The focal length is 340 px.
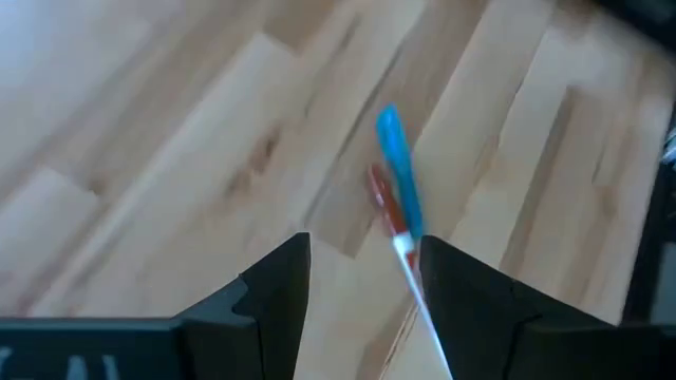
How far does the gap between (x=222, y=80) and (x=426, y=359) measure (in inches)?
8.46

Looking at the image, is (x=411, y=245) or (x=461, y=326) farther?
(x=411, y=245)

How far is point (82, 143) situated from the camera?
0.640 ft

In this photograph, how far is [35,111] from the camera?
19.4 centimetres

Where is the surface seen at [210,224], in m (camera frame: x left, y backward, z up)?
(0.075, -0.198, -0.018)

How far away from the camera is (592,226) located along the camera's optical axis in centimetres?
24.9

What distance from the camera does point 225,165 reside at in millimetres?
208

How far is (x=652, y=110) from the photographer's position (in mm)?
290

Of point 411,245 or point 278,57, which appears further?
point 278,57

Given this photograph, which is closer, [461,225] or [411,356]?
[411,356]

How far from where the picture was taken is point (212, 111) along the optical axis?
214 mm

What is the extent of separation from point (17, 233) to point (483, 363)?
227 mm

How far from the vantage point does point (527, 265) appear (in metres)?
0.231

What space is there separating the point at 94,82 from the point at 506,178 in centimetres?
27.6

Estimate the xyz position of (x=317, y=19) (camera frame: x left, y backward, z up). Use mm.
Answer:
(17, -246, 126)

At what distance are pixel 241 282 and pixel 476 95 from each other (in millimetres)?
242

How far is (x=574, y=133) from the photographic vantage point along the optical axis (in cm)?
26.7

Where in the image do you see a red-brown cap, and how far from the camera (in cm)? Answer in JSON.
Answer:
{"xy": [393, 215], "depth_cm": 21.4}
